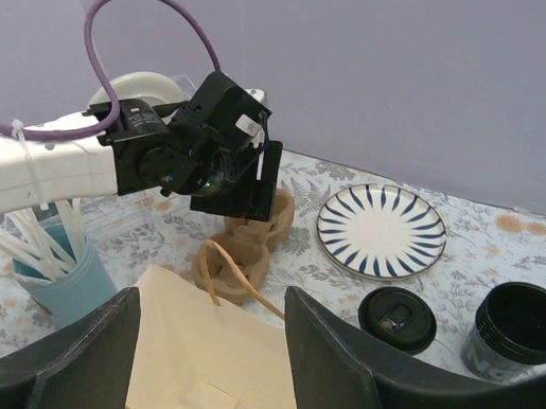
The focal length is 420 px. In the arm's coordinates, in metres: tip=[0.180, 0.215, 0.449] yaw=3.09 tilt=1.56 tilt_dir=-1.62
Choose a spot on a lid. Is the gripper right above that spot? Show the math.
Lid: at (394, 314)
Where the gripper would land: below the picture
Offset right in the picture ≈ 0.173 m
Offset up in the picture ≈ 0.172 m
Picture right, in the arm's axes = (cos(yaw), sin(yaw)) = (cos(3.09), sin(3.09)) = (-0.999, 0.052)
Picture up, in the arm's axes = (-sin(yaw), cos(yaw)) = (-0.052, -0.999)
Move = offset right * picture right + offset up * picture up = 0.173 * (-0.999, 0.052) + 0.172 * (-0.052, -0.999) = (-0.182, -0.163) m
Goal = tip + move = (0.180, 0.215) + (-0.182, -0.163) = (-0.002, 0.052) m
Distance to move = sqrt((-0.182)^2 + (-0.163)^2) = 0.244 m
Lined up (within 0.02 m)? 0.244 >= 0.02, so no
